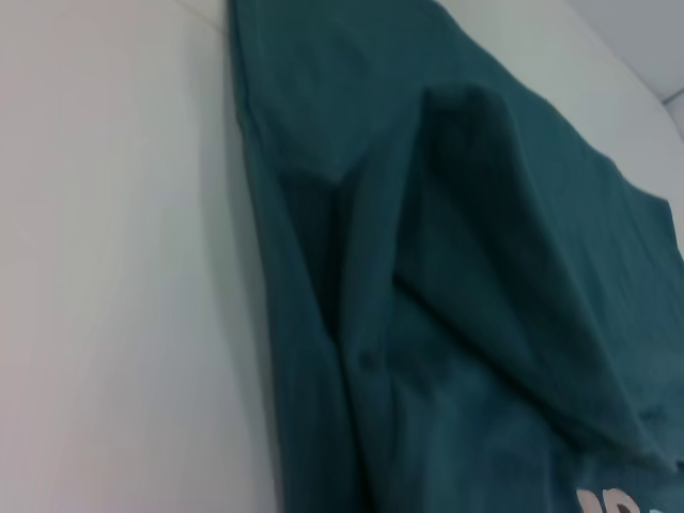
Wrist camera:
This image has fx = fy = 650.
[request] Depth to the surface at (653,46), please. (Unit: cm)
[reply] 93.0 cm
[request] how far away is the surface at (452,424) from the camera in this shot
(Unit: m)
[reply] 0.241 m
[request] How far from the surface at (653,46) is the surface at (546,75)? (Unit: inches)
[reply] 16.6 in
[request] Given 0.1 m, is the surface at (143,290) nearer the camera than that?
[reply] no
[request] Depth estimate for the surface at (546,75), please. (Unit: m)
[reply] 0.617 m
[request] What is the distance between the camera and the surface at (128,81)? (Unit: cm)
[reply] 22.5 cm
